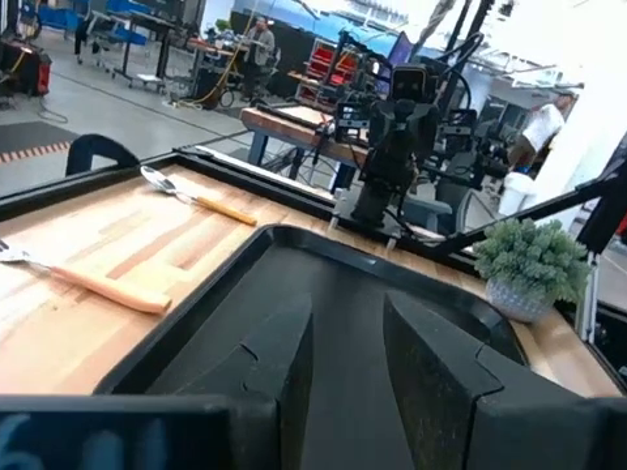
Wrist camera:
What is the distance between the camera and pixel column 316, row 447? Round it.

Depth: 30 centimeters.

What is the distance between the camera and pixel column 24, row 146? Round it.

Depth: 283 centimeters.

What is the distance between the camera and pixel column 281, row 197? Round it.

Depth: 78 centimeters.

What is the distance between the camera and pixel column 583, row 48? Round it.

Depth: 391 centimeters.

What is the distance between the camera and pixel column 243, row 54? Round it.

Depth: 468 centimeters.

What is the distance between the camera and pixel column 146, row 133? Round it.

Depth: 379 centimeters.

